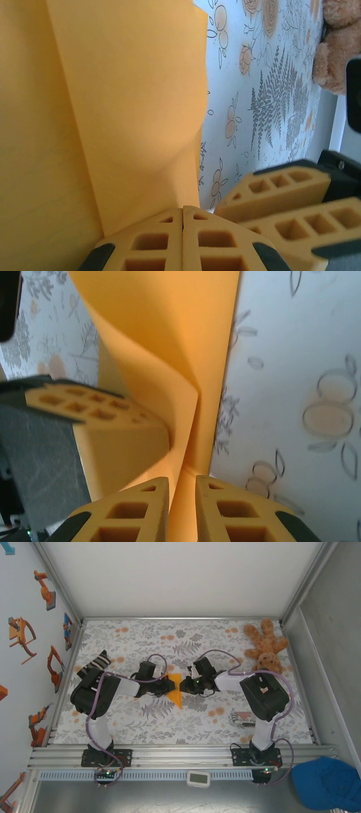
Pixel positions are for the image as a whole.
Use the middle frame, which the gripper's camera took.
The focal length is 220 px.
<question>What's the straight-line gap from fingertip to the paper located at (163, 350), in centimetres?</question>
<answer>6.2</answer>
